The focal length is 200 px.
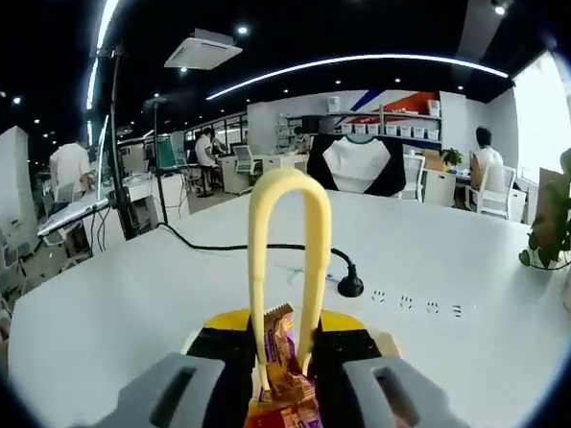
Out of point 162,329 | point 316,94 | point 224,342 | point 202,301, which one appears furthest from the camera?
point 316,94

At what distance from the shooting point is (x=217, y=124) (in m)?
5.183

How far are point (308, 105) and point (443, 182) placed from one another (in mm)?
4161

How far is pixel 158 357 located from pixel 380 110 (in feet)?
16.126

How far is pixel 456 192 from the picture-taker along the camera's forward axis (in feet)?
5.820

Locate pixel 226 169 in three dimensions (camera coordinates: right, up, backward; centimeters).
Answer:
(-120.7, 92.7, -399.2)

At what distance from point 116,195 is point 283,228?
0.604m

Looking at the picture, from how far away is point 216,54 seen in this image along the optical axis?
2160 mm

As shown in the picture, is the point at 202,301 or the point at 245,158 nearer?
the point at 202,301

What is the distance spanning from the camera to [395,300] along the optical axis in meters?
0.224

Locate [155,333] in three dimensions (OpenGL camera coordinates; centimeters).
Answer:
(-16.0, -14.6, -17.9)

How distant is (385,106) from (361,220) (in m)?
4.826

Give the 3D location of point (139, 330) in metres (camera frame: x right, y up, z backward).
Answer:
(-0.188, -0.149, -0.177)

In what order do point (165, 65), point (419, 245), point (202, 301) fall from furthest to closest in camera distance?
1. point (165, 65)
2. point (419, 245)
3. point (202, 301)

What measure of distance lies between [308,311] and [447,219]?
633 millimetres

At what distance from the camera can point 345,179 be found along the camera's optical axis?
0.881 m

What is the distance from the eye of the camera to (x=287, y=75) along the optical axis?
408.4 cm

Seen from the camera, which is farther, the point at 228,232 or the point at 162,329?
the point at 228,232

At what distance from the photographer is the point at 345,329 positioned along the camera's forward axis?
3.04 inches

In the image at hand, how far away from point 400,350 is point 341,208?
0.489 metres

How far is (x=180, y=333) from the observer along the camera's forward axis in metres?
0.187

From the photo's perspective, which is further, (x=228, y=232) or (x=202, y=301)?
(x=228, y=232)

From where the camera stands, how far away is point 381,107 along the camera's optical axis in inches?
146.03
